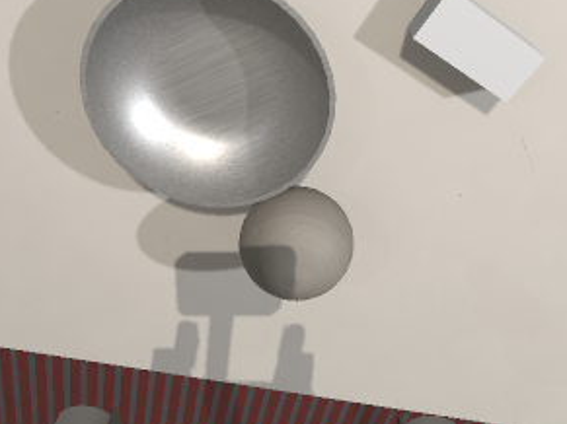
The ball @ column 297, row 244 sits 305 mm from the camera.
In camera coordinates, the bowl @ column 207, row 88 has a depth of 319 mm.
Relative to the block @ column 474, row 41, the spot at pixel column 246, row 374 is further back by 179 mm.
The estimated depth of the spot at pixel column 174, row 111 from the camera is 328 mm.
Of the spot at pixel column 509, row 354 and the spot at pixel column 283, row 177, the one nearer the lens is the spot at pixel column 283, row 177.
